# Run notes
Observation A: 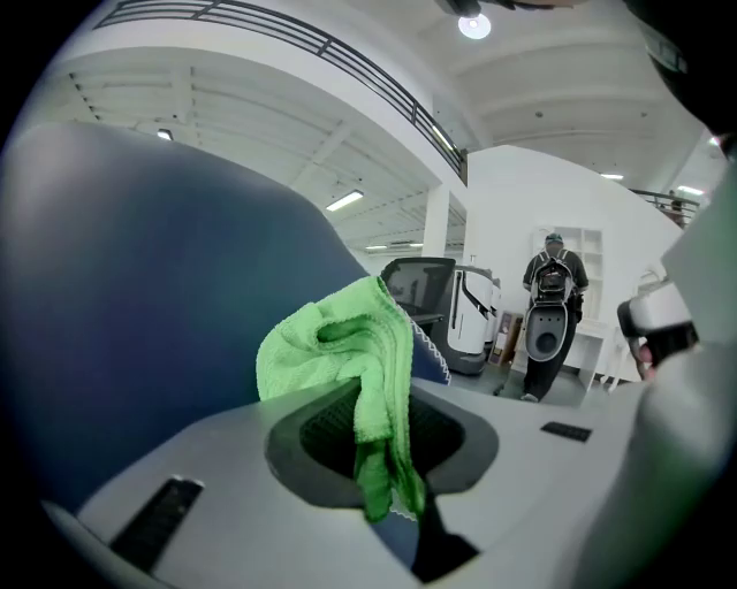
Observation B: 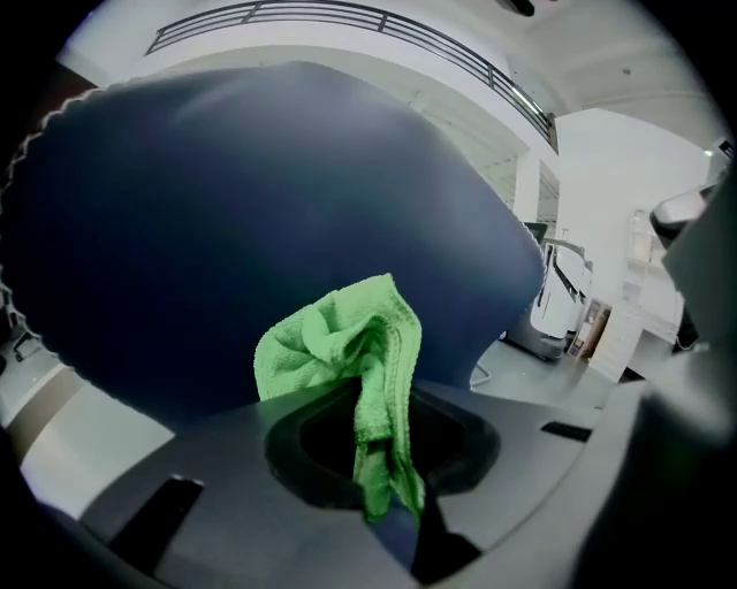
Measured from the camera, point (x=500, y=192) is 3.26 metres away.
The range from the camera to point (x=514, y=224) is 0.19 metres.
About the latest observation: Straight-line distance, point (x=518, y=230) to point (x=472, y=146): 3.33 metres.
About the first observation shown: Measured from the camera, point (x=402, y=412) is 0.08 metres away.
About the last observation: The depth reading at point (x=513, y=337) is 1.38 metres.
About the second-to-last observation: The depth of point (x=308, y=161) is 2.38 metres.
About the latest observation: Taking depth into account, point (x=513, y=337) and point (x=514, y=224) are 1.73 metres apart.
